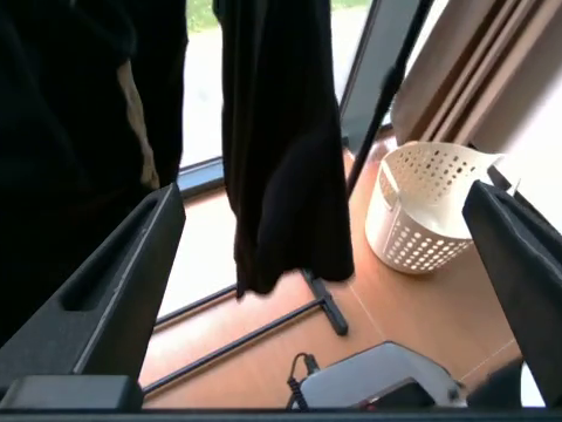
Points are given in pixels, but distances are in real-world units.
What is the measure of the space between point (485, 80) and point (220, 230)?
3.487 ft

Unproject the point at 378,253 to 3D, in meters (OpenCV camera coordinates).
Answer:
(0.352, 0.153, 1.344)

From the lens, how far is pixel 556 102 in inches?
49.13

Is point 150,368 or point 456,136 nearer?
point 150,368

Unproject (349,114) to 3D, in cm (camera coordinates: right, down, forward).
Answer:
(28.8, -40.6, 157.1)

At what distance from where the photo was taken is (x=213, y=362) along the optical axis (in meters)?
1.104

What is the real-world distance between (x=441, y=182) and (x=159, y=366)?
1.130 meters

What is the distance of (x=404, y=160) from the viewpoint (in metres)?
1.300

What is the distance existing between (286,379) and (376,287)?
1.441 ft

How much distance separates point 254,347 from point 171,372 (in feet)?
0.798

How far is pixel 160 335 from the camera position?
1124 mm

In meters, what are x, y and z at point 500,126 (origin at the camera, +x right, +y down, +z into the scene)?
(0.884, -0.343, 1.468)

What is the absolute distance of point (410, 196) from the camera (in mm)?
1436

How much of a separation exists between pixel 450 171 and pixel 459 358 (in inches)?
25.23

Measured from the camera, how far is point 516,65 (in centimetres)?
117.5

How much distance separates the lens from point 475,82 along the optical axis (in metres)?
1.270

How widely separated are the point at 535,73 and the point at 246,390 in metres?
1.425

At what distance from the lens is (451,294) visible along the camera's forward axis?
4.353ft

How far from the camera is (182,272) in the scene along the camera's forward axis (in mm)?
1241

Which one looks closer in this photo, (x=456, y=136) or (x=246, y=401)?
(x=246, y=401)
